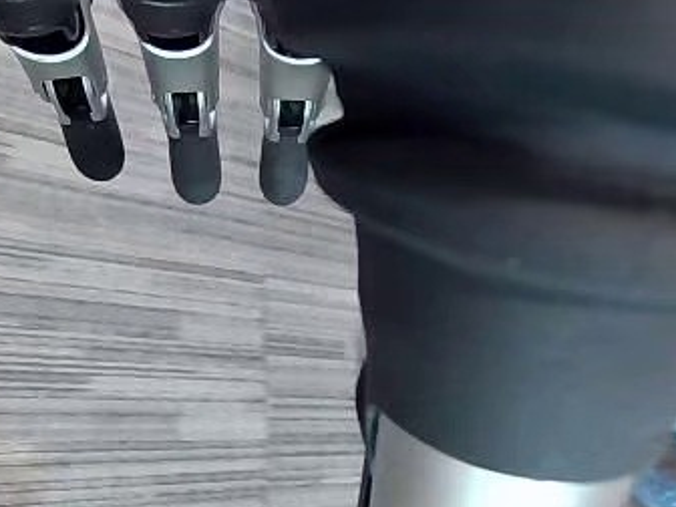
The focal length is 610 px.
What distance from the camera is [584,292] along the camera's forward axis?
5.7 cm

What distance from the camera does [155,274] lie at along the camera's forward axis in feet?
2.055

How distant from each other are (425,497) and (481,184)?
0.140ft

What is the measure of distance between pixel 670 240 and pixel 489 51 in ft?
0.077

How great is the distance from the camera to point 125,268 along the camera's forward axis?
60.8cm

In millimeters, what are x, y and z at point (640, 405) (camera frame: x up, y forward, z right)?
(-16, 66, 32)

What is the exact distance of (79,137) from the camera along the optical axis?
16.7cm

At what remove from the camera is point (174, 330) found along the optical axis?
0.627 meters

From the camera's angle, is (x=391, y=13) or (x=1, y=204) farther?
(x=1, y=204)

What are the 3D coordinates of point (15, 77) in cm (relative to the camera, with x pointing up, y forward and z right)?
(16.9, 57.8, -31.2)

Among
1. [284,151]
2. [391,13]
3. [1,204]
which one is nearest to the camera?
[391,13]

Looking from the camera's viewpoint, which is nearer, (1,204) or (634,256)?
(634,256)

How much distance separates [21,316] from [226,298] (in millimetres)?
209

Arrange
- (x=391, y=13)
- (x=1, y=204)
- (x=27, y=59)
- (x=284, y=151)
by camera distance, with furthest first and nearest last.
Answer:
(x=1, y=204)
(x=284, y=151)
(x=27, y=59)
(x=391, y=13)

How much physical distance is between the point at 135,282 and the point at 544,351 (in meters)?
0.595

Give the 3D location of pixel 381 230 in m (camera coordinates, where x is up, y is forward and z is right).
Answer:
(0.002, 0.065, 0.005)

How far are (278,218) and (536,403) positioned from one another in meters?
0.676

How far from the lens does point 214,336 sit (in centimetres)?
65.3

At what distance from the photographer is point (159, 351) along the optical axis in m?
0.614

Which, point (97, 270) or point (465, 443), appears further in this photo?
point (97, 270)

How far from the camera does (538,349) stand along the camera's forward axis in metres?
0.062

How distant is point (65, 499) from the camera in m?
0.537

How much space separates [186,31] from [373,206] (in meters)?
0.082
